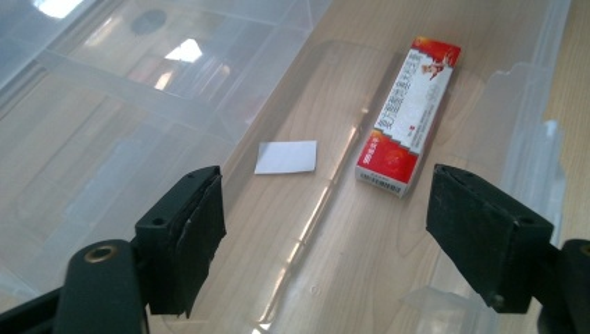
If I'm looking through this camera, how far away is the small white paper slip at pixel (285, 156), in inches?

10.3 in

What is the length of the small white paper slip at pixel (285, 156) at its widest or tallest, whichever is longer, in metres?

0.050 m

